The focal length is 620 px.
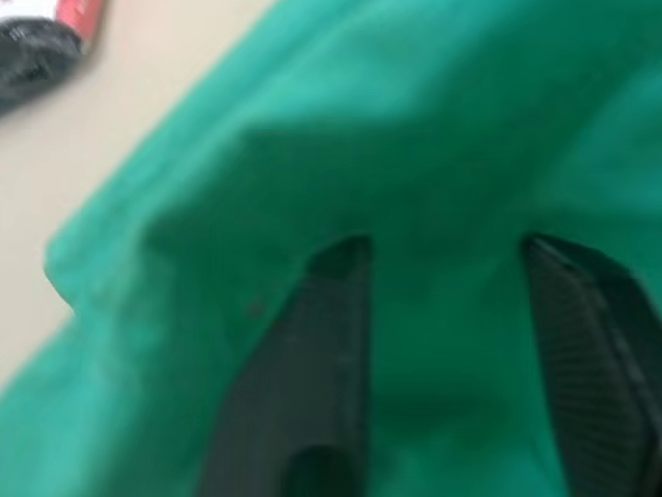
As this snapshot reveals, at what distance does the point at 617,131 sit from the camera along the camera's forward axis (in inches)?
3.20

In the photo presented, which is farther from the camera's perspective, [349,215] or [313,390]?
[349,215]

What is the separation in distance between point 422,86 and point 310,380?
0.037 m

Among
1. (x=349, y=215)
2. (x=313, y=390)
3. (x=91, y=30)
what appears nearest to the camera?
(x=313, y=390)

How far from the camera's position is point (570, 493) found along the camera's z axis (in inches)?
2.96

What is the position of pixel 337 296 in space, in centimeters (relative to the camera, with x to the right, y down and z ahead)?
(0.1, 0.6, 7.3)

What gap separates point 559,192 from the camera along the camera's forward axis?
87mm

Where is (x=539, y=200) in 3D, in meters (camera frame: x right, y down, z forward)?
(0.031, -0.007, 0.088)

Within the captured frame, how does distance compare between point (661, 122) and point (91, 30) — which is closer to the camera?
point (661, 122)

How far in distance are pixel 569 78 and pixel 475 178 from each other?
0.018m

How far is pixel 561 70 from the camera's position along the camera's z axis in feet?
0.248

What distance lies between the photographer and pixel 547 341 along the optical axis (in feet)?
0.263

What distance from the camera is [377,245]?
0.088 metres

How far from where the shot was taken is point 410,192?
8.5 centimetres

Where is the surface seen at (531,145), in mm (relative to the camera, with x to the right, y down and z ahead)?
(28, -14, 83)

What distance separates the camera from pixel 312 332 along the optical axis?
68 millimetres

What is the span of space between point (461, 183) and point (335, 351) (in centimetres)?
3.3

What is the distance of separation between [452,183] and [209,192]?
33 mm

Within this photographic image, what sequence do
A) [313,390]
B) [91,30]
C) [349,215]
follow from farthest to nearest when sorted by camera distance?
[91,30] > [349,215] > [313,390]

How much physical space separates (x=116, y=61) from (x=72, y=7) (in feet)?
0.098

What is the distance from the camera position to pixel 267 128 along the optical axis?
77 millimetres

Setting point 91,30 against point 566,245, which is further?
point 91,30
